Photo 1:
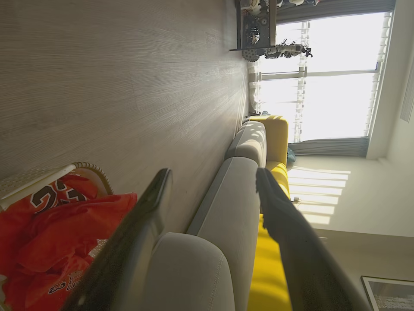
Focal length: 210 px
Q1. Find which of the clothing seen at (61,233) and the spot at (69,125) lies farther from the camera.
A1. The spot at (69,125)

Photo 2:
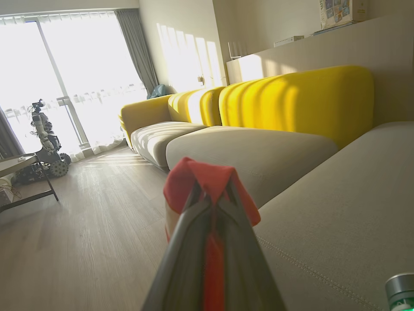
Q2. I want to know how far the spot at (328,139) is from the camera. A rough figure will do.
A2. 1.1 metres

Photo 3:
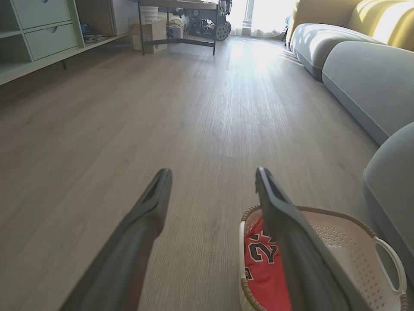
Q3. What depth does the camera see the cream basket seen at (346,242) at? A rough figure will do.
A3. 0.5 metres

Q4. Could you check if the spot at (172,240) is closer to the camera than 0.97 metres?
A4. Yes

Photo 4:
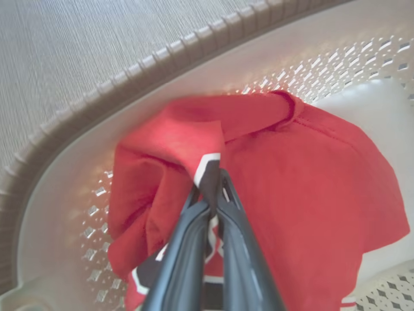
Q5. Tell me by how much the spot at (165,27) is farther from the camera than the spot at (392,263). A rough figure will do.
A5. 0.1 metres

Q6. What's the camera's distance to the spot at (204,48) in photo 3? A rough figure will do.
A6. 2.4 metres

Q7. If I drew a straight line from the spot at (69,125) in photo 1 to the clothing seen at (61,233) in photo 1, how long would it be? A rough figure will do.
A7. 0.3 metres

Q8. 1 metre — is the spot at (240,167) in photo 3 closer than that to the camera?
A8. Yes

